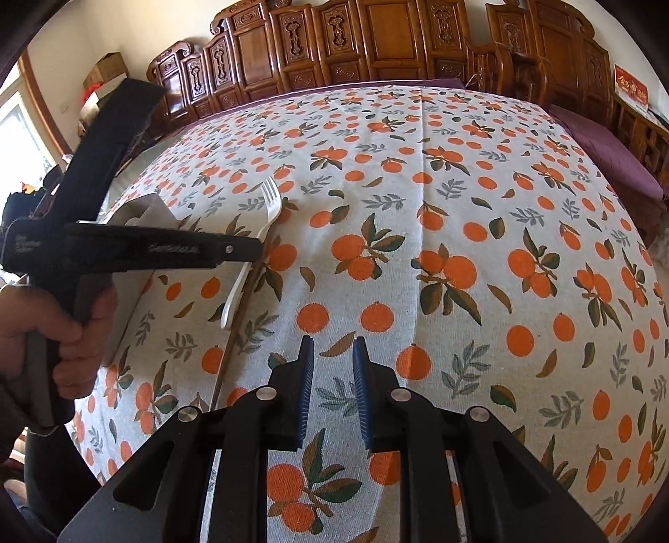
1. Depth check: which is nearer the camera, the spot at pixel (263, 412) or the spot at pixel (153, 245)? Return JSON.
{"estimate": "spot at pixel (263, 412)"}
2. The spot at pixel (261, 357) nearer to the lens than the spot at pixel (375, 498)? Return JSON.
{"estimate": false}
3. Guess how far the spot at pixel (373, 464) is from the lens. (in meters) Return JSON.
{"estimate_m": 0.109}
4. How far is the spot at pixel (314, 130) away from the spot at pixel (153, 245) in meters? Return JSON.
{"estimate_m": 0.337}
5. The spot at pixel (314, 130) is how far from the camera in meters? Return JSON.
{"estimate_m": 0.346}
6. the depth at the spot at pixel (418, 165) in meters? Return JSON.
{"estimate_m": 0.241}
